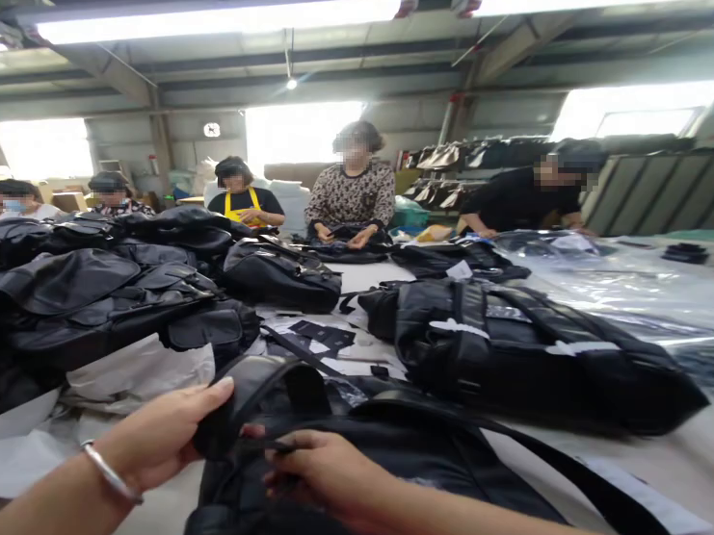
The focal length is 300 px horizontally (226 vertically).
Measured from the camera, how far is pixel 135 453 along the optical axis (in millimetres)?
171

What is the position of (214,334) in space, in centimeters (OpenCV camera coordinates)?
(-27.1, 17.4, 52.4)

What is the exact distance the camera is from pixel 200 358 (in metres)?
0.45

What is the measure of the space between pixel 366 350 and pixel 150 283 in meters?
0.53

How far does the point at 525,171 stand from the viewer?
1.86 metres

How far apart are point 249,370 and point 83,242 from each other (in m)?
0.70

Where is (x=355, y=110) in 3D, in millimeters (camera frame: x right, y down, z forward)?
(-117, -4642, 7263)

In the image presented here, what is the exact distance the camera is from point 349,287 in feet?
3.49

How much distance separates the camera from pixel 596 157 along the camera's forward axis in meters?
1.68

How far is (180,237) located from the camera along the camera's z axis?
935 millimetres

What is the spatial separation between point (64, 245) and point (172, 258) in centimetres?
26.9

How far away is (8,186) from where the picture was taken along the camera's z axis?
4.577ft

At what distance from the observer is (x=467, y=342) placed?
1.826 ft

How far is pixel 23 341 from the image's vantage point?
1.139 ft

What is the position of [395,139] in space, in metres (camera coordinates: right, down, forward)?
(0.875, -4.476, 8.908)

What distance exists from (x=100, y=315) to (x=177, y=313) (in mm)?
146

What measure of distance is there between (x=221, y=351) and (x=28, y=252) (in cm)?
61.7
